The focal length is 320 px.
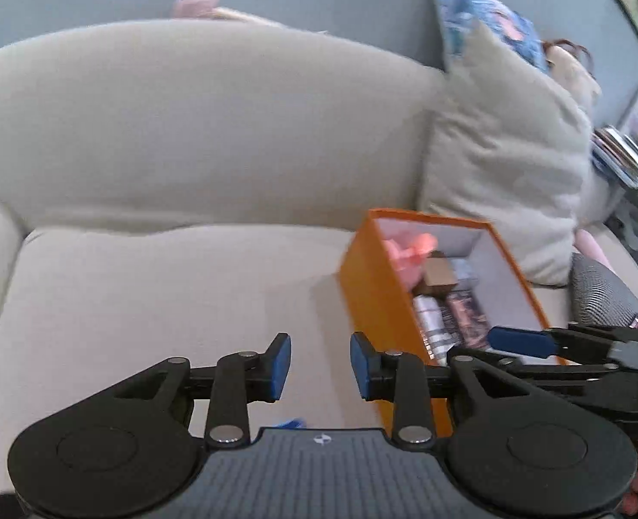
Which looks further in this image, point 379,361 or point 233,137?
point 233,137

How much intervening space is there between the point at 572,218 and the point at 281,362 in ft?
2.260

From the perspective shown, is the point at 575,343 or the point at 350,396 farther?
the point at 350,396

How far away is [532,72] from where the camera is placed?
0.370 metres

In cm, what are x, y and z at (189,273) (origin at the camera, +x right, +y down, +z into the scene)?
(-16.1, 1.8, 38.0)

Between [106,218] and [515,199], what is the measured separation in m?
0.650

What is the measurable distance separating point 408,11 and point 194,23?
0.412m

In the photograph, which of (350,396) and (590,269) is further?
(590,269)

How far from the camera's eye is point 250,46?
1.205ft

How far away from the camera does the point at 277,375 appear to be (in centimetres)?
9.9

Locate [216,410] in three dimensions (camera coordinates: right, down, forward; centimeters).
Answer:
(-2.4, 3.5, 6.8)

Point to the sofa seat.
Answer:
[170, 295]

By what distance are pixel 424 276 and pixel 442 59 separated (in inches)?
19.81

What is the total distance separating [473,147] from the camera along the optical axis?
425 millimetres

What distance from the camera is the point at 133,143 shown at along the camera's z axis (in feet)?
1.226

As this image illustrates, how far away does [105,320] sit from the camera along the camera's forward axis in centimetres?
30.3

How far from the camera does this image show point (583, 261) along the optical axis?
53.6 cm

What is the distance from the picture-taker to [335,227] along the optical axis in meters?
0.535
